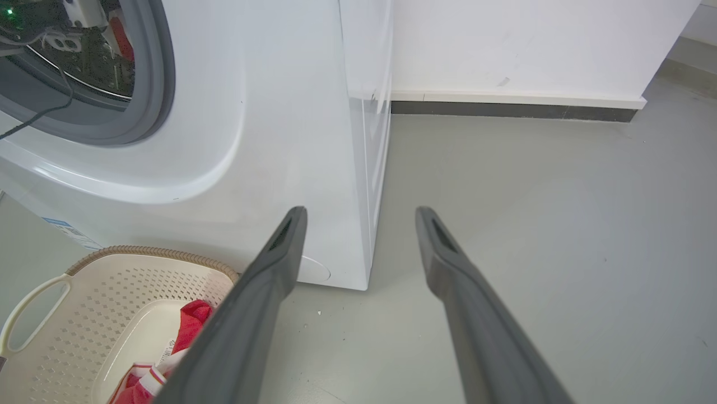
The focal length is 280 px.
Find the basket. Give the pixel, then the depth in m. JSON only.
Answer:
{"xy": [84, 313], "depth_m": 0.408}

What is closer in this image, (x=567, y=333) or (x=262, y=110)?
(x=262, y=110)

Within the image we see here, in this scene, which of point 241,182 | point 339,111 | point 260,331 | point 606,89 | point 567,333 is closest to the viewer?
point 260,331

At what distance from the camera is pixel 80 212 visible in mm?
426

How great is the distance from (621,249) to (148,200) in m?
0.811

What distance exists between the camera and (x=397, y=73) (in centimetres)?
77.8

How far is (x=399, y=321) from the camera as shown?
1.513ft

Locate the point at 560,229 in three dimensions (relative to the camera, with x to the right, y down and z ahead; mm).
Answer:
(418, 63, 547)

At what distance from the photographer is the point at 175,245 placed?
0.450 metres

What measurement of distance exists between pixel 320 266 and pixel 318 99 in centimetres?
28.3

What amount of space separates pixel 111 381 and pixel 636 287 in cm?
91.1

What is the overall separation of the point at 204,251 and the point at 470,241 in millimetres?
493

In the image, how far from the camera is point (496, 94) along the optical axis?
75.4 centimetres

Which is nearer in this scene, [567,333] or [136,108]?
[136,108]

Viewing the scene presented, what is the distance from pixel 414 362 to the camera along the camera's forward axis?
41.8 cm

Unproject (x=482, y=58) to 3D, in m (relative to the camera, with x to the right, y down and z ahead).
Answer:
(0.328, -0.365, 0.703)

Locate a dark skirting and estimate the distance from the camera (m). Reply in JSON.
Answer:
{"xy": [503, 109], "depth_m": 0.786}

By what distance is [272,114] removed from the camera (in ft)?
0.718

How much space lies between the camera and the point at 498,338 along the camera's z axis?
61mm
